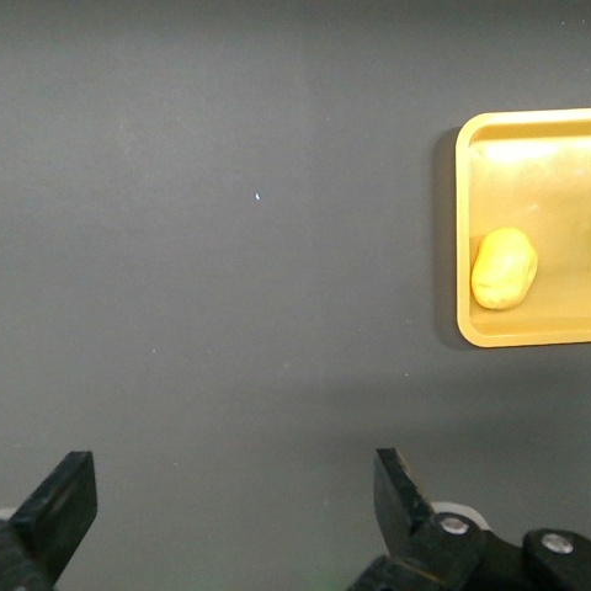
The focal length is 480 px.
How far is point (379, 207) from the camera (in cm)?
56.2
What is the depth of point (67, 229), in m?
0.560
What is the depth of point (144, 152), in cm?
55.1
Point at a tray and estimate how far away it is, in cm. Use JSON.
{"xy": [553, 175], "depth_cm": 55.8}
